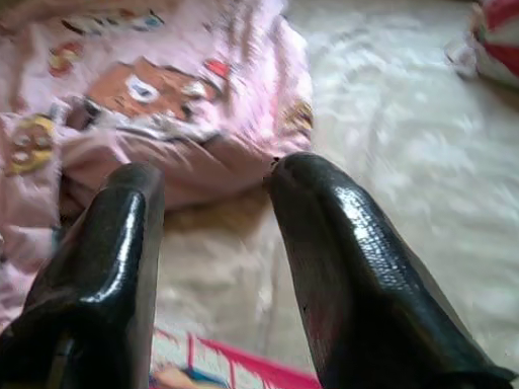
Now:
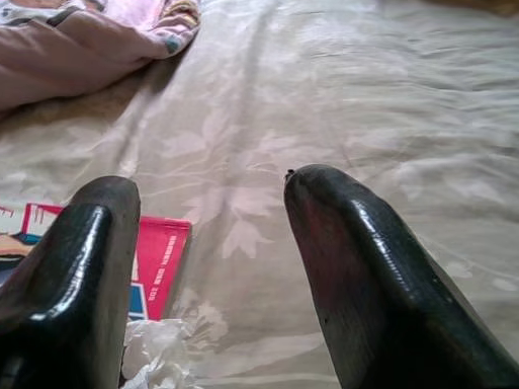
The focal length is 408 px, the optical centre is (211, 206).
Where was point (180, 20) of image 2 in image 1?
[300, 129]
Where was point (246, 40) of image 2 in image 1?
[358, 152]
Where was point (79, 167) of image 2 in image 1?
[222, 292]
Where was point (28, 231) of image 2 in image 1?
[194, 365]
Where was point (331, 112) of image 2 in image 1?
[447, 259]
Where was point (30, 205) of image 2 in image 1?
[191, 336]
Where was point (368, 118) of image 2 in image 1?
[484, 272]
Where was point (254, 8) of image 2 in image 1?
[362, 113]
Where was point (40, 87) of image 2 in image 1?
[184, 198]
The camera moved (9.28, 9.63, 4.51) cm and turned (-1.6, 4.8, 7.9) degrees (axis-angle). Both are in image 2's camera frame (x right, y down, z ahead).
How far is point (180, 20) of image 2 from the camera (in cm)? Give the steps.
Match in image 1: (300, 129)
Lens distortion: small
Corrected for the turn = (300, 129) rotated by (1.6, -4.8, -7.9) degrees = (253, 109)
Shift in y = 109 - 20 = 89 px
Pixels from centre = 109 - 206 = -97 px
Depth = (focal length * move down - pixels from centre * move ahead) / shift = (408 * 9.63 - (-97) * 4.51) / 89 = (3929.04 - (-437.47)) / 89 = 4366.51 / 89 = 49.1 cm
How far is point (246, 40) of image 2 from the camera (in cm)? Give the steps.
Match in image 1: (358, 152)
Lens distortion: small
Corrected for the turn = (358, 152) rotated by (1.6, -4.8, -7.9) degrees = (312, 125)
Shift in y = 125 - 40 = 85 px
Pixels from centre = 125 - 206 = -81 px
Depth = (focal length * move down - pixels from centre * move ahead) / shift = (408 * 9.63 - (-81) * 4.51) / 85 = (3929.04 - (-365.31)) / 85 = 4294.35 / 85 = 50.5 cm
